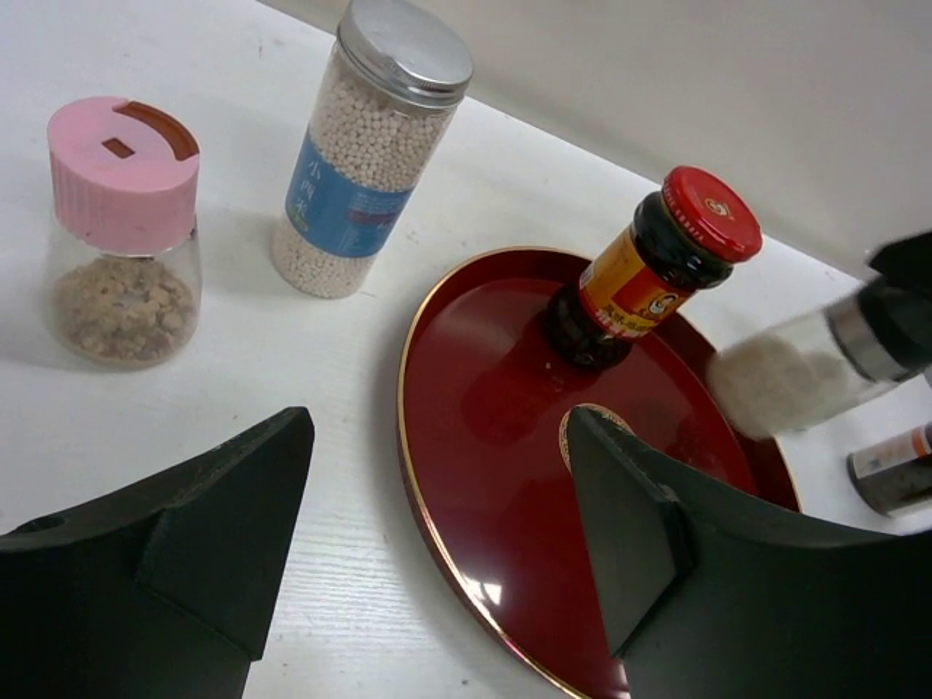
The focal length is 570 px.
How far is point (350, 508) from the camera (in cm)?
27.4
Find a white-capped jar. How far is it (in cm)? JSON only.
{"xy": [399, 69], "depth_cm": 22.2}
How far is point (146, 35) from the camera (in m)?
0.380
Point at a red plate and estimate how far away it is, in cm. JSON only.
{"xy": [487, 393], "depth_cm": 34.8}
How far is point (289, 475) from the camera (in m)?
0.133
